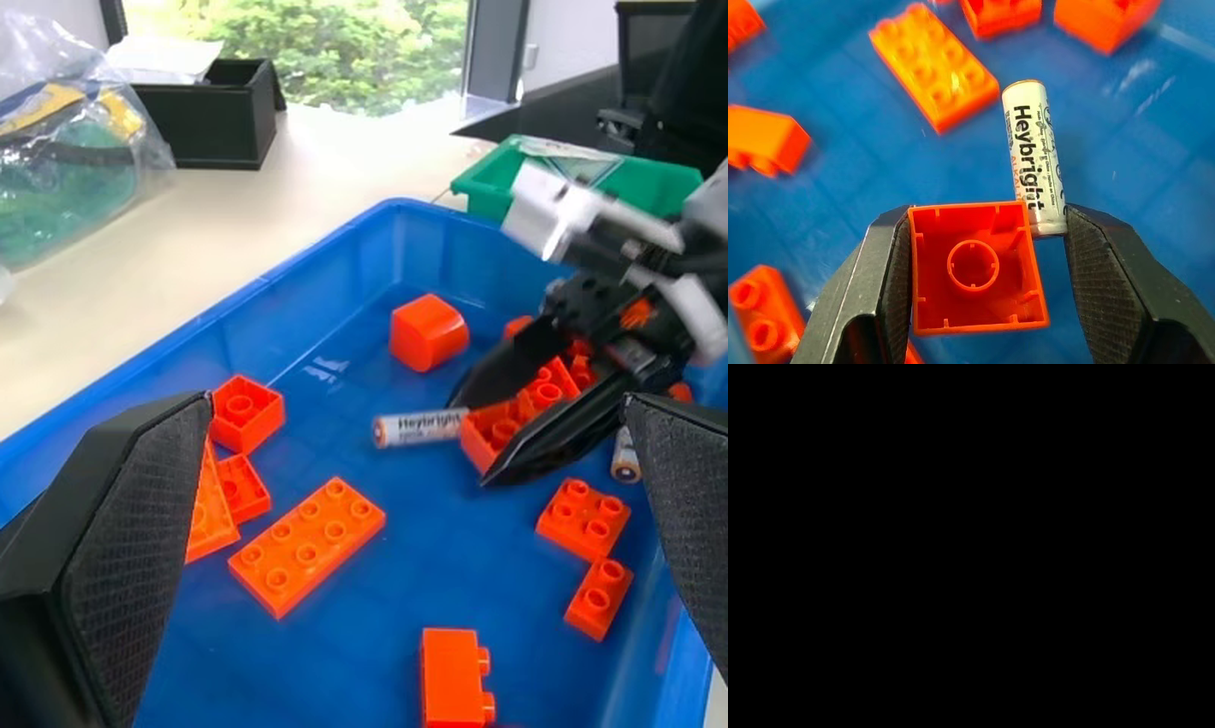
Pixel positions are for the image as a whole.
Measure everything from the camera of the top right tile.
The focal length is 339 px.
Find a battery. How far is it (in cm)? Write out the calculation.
Position in the image: (1038, 152)
Edge pixels: (1012, 162), (1057, 155)
Size in the image = sqrt((1057 - 1012)^2 + (162 - 155)^2) = 46 px
Actual size: about 1.4 cm
Depth = focal length * actual size / size in the image = 339 * 1.4 / 46 = 10.3 cm
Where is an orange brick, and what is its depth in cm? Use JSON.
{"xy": [977, 280], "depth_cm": 9.8}
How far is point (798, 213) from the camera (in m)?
0.143
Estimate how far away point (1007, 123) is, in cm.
11.6
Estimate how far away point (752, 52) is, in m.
0.192
